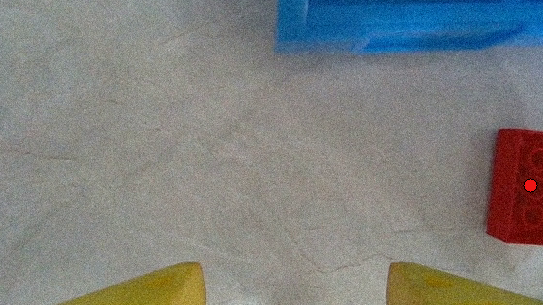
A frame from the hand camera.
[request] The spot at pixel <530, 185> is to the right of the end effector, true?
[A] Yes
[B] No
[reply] A
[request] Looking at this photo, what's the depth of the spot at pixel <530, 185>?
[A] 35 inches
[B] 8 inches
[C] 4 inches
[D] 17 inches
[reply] B
